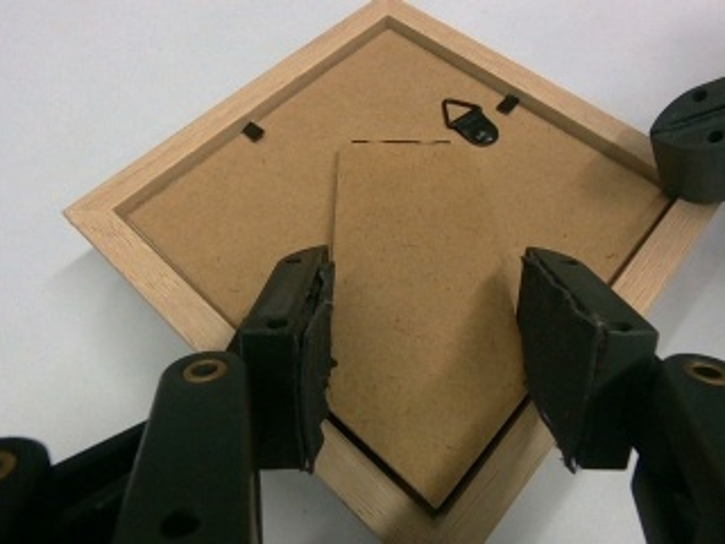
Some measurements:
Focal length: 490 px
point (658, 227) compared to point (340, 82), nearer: point (658, 227)
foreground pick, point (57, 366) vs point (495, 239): point (495, 239)
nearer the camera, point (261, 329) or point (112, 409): point (261, 329)
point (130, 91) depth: 0.188 m
